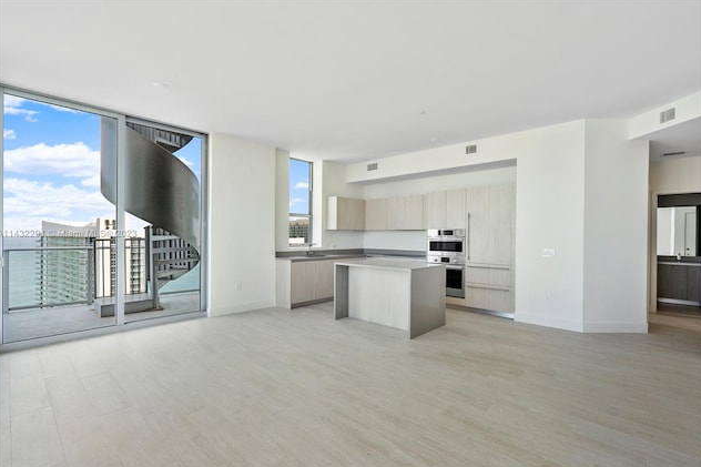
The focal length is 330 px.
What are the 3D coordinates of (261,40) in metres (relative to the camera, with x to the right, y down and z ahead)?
(-0.72, -1.56, 2.68)

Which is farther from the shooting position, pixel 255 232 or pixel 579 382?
pixel 255 232

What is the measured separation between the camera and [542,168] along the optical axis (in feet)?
16.0

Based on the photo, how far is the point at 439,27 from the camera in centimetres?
249

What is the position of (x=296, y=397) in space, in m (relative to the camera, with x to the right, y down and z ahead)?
(-0.43, 1.31, 2.64)

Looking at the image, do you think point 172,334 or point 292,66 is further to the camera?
point 172,334

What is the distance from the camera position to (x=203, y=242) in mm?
5270

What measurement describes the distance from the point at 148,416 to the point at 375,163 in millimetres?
5825

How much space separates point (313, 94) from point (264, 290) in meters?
3.55

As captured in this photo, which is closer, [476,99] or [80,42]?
[80,42]

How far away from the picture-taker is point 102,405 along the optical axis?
249 cm

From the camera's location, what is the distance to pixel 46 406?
8.14ft

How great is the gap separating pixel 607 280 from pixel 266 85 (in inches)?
198

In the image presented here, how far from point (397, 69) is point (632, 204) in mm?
3807

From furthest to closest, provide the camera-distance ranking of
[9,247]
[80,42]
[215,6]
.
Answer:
[9,247], [80,42], [215,6]

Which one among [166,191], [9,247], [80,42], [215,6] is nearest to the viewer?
[215,6]

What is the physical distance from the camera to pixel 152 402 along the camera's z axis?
2.54 m

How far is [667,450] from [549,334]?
8.12ft

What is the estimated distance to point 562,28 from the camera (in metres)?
2.50

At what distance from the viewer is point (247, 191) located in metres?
5.66

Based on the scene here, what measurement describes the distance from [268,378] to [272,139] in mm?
3921

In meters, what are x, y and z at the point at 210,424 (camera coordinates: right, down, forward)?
(-0.96, 1.30, 2.26)

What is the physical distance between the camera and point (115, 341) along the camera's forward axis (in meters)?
4.03
